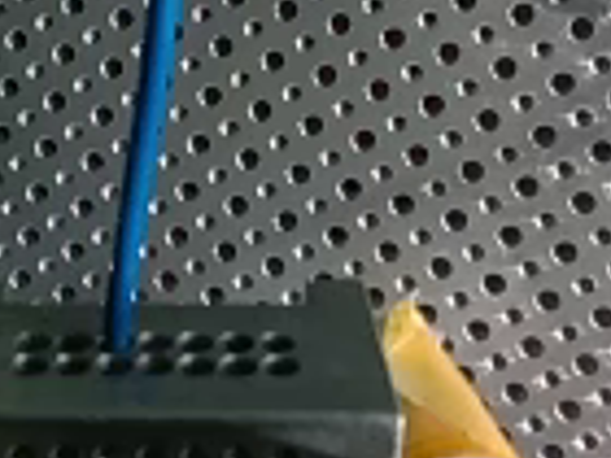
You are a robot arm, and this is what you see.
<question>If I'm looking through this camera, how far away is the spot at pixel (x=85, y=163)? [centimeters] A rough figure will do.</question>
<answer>51</answer>
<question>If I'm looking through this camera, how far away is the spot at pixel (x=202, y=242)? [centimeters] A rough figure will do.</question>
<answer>52</answer>
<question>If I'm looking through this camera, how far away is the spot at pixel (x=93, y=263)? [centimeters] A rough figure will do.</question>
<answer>53</answer>
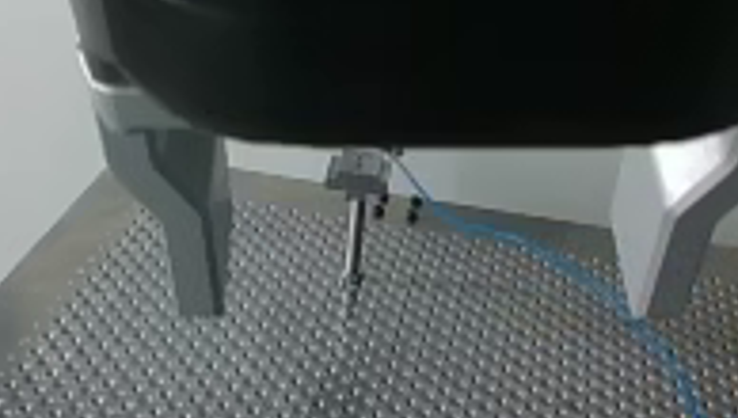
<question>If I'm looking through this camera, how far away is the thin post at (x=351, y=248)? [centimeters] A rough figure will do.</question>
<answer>90</answer>
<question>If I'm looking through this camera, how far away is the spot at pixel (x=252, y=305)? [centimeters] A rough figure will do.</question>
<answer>87</answer>
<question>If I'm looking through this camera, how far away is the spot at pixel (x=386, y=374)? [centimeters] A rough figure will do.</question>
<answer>80</answer>
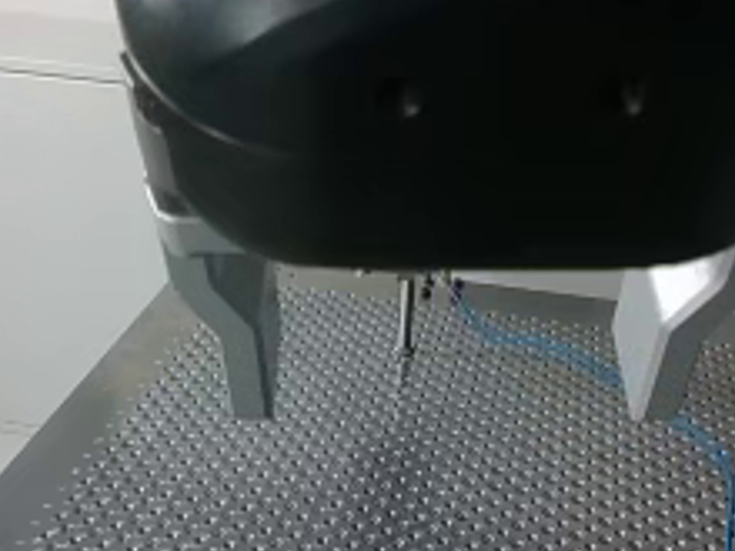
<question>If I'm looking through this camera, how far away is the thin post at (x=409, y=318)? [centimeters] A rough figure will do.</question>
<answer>89</answer>
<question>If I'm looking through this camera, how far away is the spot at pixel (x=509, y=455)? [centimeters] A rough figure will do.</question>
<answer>78</answer>
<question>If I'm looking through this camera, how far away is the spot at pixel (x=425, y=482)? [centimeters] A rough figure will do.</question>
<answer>74</answer>
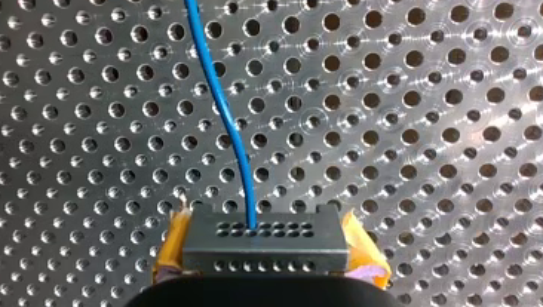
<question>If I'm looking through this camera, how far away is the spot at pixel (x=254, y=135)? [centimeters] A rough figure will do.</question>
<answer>25</answer>
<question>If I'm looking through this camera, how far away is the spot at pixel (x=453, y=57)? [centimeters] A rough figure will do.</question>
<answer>23</answer>
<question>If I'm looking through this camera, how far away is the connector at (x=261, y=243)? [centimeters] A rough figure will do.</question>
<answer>11</answer>
